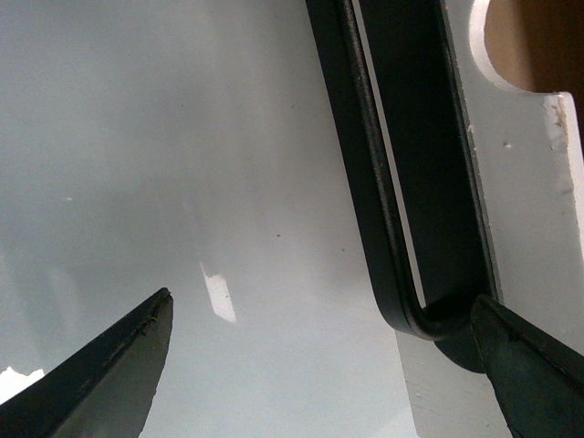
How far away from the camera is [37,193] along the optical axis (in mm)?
199

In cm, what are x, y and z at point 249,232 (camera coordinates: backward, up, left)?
(-26.3, -0.6, 3.1)

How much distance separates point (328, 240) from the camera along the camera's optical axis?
0.980 feet

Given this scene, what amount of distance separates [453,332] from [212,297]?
168mm

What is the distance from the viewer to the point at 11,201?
0.193 meters

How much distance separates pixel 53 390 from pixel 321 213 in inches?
9.63

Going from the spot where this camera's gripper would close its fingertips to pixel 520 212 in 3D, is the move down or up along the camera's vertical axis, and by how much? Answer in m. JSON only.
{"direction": "up", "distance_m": 0.026}

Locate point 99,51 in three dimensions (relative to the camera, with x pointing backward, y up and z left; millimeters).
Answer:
(-216, 103, 116)

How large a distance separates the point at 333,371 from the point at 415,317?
0.686ft

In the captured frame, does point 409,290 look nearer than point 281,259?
Yes

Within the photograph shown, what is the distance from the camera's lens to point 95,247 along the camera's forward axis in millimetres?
212

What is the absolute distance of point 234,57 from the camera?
26.1 cm

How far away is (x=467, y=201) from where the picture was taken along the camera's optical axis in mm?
114

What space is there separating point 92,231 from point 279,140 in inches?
5.65

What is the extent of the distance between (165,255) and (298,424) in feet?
0.549

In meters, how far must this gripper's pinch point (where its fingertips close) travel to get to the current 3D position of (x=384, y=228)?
0.029

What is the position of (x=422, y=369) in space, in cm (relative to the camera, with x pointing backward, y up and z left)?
(-16.1, -6.5, -5.8)

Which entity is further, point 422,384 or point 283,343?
point 283,343

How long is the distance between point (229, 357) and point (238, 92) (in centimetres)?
18.8

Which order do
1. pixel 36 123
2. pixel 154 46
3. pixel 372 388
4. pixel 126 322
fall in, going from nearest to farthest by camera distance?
1. pixel 126 322
2. pixel 36 123
3. pixel 154 46
4. pixel 372 388

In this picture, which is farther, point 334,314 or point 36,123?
point 334,314

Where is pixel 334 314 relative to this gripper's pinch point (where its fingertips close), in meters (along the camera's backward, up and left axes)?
(-0.199, -0.052, -0.027)

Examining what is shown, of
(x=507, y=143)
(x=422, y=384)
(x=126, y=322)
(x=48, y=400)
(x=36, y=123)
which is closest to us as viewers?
(x=48, y=400)

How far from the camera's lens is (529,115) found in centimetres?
9.7

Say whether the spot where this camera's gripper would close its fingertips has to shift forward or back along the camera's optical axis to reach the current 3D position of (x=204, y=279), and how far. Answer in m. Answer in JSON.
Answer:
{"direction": "forward", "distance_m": 0.144}

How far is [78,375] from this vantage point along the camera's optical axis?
0.066 metres

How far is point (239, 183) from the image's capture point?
0.260 m
